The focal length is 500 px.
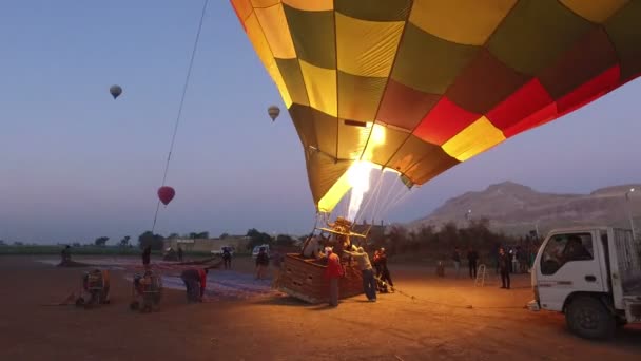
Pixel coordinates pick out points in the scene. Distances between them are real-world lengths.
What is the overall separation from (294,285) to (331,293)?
91cm

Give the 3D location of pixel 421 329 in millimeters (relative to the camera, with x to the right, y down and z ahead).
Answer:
(1423, 2109, 7094)

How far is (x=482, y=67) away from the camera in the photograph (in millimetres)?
8266

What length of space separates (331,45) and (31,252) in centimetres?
4691

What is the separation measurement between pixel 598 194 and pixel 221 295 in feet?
141

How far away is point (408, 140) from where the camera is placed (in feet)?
31.4

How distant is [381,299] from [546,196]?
162 feet

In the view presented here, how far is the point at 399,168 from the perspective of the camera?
33.5 feet

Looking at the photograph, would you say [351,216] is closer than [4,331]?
No

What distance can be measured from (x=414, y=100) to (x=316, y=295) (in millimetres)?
4034

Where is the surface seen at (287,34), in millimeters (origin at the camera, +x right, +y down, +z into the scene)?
(-591, -2599, 8930)

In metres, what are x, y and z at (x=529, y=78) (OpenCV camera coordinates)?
(3.54, -1.72, 8.49)

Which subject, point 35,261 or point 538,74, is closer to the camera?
point 538,74

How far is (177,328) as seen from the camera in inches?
278

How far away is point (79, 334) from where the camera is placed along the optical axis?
664cm

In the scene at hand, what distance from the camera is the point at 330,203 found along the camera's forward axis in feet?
34.8

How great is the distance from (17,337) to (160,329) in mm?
1743

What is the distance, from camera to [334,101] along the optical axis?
9.16 meters

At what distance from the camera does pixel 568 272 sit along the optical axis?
280 inches

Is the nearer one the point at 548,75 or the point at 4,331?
the point at 4,331

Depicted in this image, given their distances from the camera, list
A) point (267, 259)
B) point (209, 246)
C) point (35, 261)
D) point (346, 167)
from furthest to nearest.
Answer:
1. point (209, 246)
2. point (35, 261)
3. point (267, 259)
4. point (346, 167)

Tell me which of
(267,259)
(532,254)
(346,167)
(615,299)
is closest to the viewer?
(615,299)

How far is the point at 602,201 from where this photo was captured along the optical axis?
3972cm
